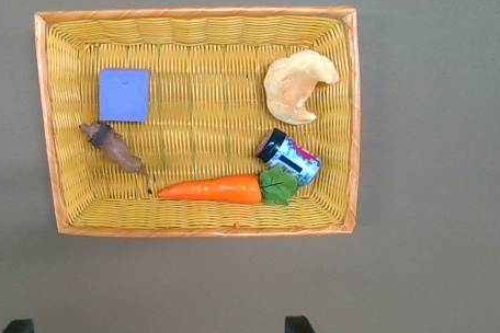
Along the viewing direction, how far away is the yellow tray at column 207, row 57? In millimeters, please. approximately 575mm
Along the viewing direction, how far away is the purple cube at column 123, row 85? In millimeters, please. approximately 528mm
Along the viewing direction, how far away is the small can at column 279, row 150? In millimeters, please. approximately 553mm
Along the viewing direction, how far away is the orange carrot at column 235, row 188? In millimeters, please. approximately 576mm
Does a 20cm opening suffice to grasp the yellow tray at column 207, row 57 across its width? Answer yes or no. no
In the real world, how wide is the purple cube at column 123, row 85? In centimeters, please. approximately 6cm
